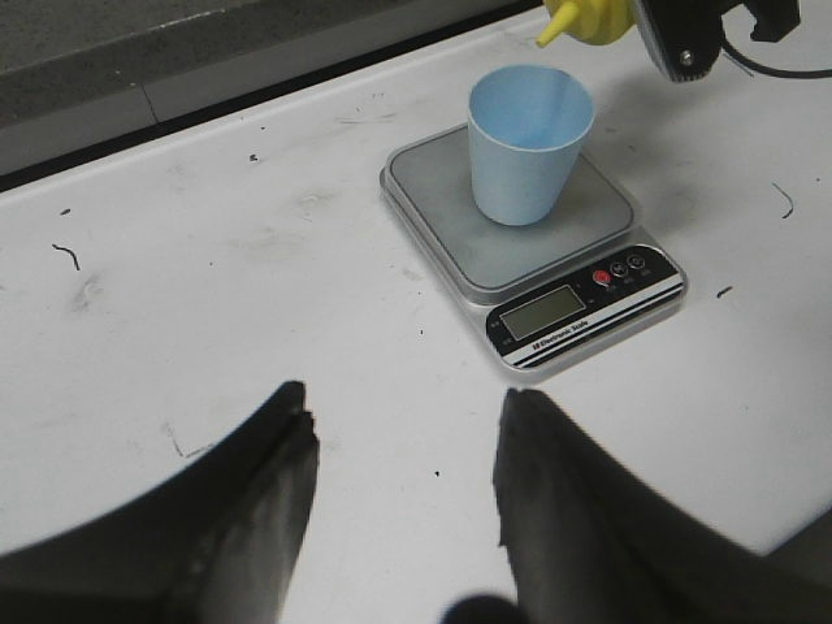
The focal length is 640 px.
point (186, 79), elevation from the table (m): 0.041
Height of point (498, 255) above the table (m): 0.037
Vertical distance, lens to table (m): 0.373
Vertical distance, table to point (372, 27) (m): 0.033
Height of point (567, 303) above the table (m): 0.022
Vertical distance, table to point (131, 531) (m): 0.301
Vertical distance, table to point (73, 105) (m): 0.055
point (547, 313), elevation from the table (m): 0.021
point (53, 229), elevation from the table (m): 0.000
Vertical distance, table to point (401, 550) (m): 0.000
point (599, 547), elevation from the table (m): 0.291
